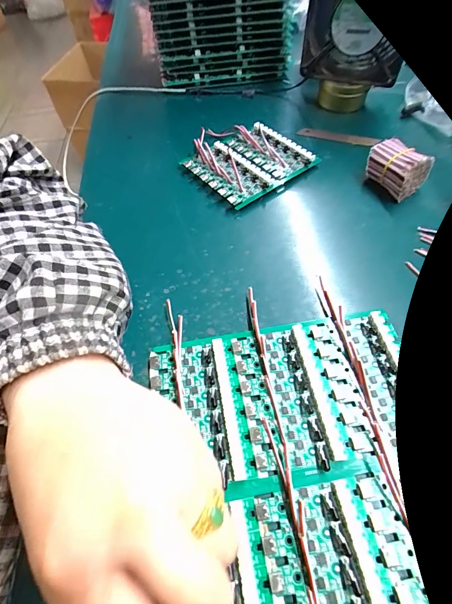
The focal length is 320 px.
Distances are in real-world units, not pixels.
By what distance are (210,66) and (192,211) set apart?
255mm

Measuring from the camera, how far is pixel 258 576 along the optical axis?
6.88 inches

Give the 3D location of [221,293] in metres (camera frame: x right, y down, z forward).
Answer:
(-0.004, -0.008, 0.281)

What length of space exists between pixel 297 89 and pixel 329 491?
0.471 metres

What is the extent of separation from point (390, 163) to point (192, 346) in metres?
0.260

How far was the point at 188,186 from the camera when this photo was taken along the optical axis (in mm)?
370

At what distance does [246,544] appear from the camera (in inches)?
7.15

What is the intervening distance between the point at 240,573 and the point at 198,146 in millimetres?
375

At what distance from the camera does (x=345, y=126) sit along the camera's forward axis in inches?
15.60

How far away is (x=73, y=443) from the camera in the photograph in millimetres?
130

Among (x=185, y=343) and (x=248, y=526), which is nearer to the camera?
(x=248, y=526)

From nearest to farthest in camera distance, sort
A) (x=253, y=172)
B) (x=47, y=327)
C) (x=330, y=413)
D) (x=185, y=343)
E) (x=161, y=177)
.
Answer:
1. (x=47, y=327)
2. (x=330, y=413)
3. (x=185, y=343)
4. (x=253, y=172)
5. (x=161, y=177)

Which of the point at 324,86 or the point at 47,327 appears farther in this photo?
the point at 324,86

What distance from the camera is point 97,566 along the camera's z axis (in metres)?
0.101

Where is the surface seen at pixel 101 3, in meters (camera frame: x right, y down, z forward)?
(-0.597, -1.432, 1.548)

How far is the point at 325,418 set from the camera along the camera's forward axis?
213 mm

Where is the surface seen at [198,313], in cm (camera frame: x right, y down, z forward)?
(-2.3, 0.9, 27.0)

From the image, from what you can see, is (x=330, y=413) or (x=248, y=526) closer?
(x=248, y=526)

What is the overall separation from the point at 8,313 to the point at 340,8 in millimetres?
421

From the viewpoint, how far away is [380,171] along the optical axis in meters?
0.325

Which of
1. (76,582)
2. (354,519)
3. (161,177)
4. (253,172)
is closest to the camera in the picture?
(76,582)

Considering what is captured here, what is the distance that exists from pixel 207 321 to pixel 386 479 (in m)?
0.161

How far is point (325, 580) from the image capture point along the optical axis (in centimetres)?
17.2
